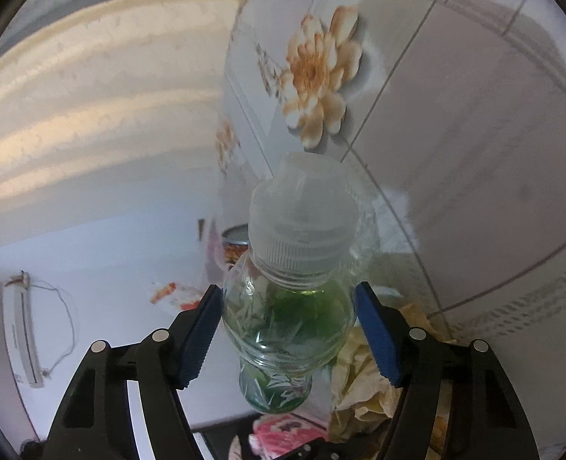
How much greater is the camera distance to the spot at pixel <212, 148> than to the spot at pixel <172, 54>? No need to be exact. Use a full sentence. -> The camera's distance to the spot at pixel <212, 148> is greater than its distance to the spot at pixel <172, 54> by 48 centimetres.
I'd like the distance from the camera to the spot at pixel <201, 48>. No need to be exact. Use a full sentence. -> Seen from the camera, the spot at pixel <201, 48> lies at a depth of 61 centimetres.
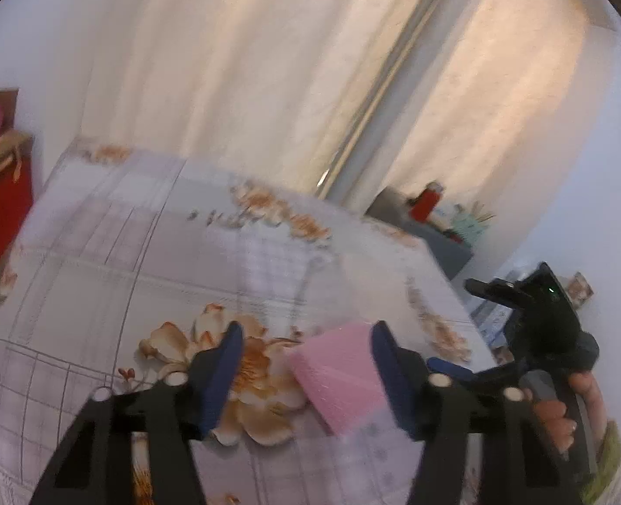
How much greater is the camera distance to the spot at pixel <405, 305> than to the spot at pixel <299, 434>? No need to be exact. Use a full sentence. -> The camera's distance to the spot at pixel <405, 305> is greater than its distance to the spot at pixel <299, 434> by 19 centimetres.
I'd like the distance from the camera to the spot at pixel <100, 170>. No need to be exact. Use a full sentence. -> Seen from the camera, the spot at pixel <100, 170> lies at a depth of 26 centimetres.
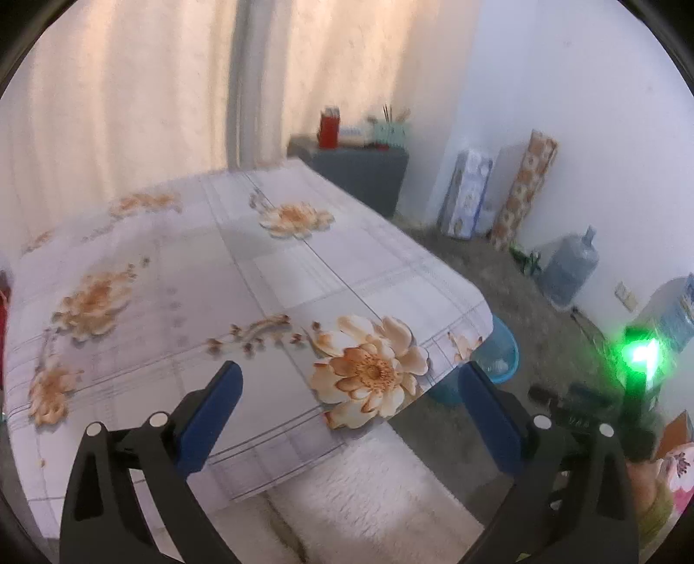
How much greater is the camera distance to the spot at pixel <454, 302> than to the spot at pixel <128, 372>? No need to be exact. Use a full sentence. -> The camera's distance to the spot at pixel <454, 302> is greater than its distance to the spot at pixel <128, 372> by 13 centimetres.
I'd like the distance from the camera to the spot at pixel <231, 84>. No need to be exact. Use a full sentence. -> Seen from the camera, the spot at pixel <231, 84> lies at a depth of 69 centimetres.
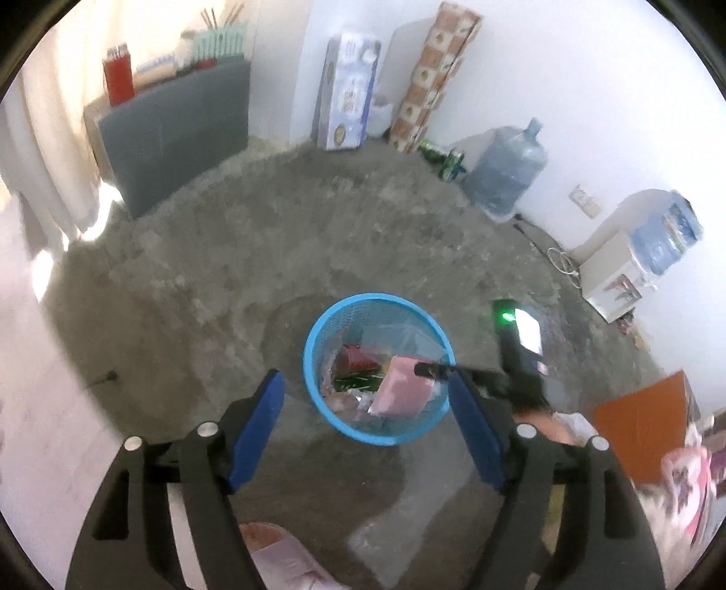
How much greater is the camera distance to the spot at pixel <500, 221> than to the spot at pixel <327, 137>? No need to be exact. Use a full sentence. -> The camera's distance to the spot at pixel <500, 221> is greater than its distance to the spot at pixel <327, 137> by 16 centimetres.
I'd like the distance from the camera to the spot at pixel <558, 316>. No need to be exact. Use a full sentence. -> Seen from the camera, the spot at pixel <558, 316> lies at a depth of 89 centimetres.
